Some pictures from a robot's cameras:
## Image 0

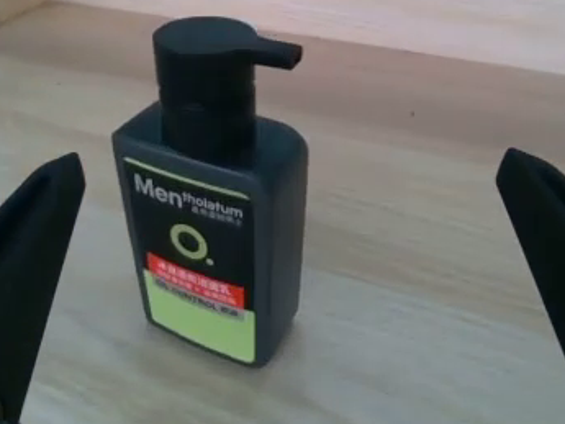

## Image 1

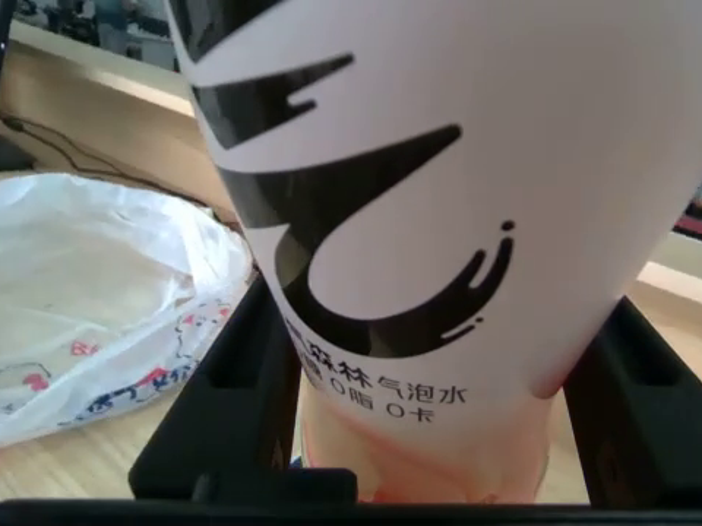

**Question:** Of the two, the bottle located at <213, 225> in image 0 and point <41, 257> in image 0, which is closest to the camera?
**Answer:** Comparing the bottle located at <213, 225> in image 0 and point <41, 257> in image 0, the smaller distance from the camera belongs to point <41, 257> in image 0.

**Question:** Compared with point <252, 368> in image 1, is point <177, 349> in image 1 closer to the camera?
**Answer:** No.

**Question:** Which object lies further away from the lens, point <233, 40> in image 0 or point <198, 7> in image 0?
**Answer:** Of point <233, 40> in image 0 and point <198, 7> in image 0, the more remote from the camera is point <198, 7> in image 0.

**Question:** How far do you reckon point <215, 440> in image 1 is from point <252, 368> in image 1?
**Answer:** The distance from point <215, 440> in image 1 to point <252, 368> in image 1 is 0.018 m.

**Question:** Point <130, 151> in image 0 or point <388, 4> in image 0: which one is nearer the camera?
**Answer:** Measured from the camera, the closer of point <130, 151> in image 0 and point <388, 4> in image 0 is point <130, 151> in image 0.

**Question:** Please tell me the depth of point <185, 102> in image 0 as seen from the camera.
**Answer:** From where the picture was taken, point <185, 102> in image 0 is about 0.172 m away.

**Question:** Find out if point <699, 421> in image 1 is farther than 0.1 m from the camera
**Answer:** No.

